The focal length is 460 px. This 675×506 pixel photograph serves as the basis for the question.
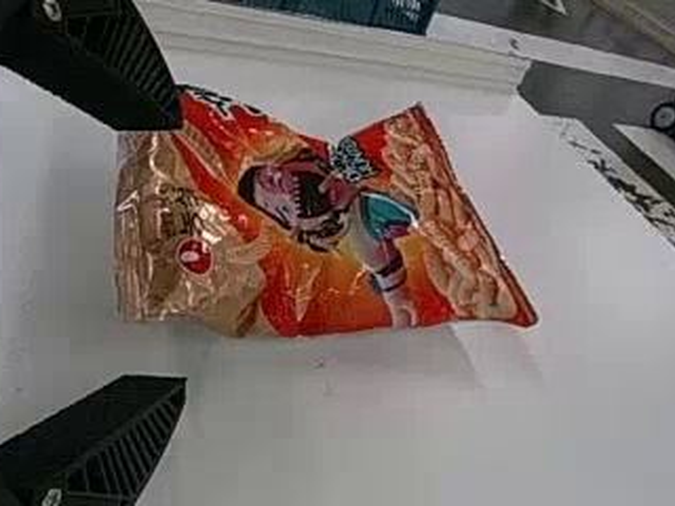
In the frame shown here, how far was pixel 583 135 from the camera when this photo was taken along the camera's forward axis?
103.57 inches

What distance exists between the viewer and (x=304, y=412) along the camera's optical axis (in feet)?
0.69

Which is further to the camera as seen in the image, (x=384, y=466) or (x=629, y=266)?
(x=629, y=266)

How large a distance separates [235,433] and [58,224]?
0.14 meters

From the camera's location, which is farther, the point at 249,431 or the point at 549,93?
the point at 549,93

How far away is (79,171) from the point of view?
271 mm

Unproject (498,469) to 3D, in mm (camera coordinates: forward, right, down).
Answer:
(217, 78, 104)

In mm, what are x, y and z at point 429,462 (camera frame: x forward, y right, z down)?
(210, 42, 97)

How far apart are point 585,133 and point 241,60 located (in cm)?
277.7

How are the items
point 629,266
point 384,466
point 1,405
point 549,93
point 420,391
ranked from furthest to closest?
point 549,93 > point 629,266 > point 420,391 > point 384,466 > point 1,405

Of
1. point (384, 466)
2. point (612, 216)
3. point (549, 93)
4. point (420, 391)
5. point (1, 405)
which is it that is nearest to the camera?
point (1, 405)

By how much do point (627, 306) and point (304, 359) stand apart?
10.19 inches

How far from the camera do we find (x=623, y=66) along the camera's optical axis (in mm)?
4116

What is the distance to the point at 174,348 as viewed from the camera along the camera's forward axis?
8.39 inches

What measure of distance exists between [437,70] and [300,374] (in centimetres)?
42.0

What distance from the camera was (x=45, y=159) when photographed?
0.27m

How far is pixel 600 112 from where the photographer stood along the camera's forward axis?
3.01m

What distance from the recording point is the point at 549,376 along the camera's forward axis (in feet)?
0.88

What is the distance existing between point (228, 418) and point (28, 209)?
0.15 m

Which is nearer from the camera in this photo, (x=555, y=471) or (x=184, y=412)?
(x=184, y=412)

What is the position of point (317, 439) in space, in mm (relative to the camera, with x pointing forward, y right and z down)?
(203, -9, 82)

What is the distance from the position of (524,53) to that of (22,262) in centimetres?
391.6

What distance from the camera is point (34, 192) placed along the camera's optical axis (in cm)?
25.1
